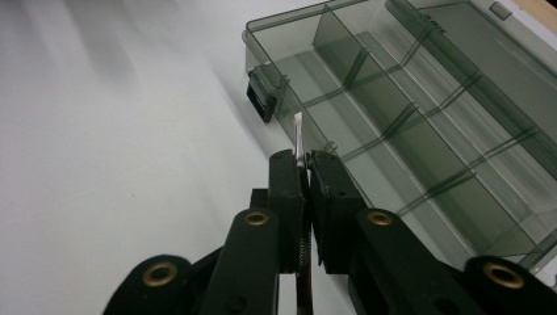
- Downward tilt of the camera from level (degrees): 63
